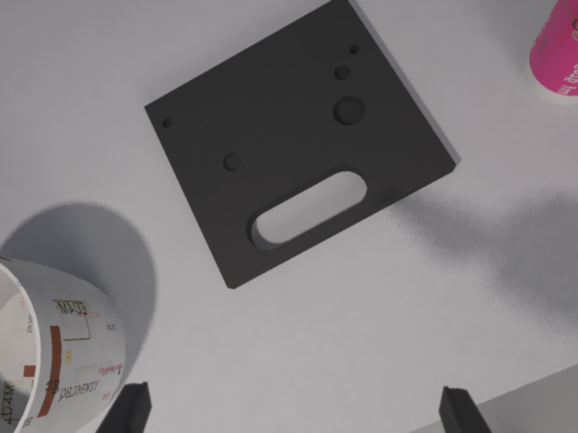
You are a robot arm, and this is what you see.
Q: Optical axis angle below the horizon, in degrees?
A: 74
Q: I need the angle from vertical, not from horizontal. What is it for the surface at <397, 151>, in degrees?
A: 90
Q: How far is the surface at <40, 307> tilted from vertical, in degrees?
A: 0
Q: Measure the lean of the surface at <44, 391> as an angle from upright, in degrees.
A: 0
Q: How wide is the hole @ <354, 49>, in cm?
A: 0.9
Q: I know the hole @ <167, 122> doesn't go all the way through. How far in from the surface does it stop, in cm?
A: 0.5
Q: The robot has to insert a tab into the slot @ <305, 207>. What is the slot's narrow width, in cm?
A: 3.5
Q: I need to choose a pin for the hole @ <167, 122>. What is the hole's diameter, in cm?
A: 0.9
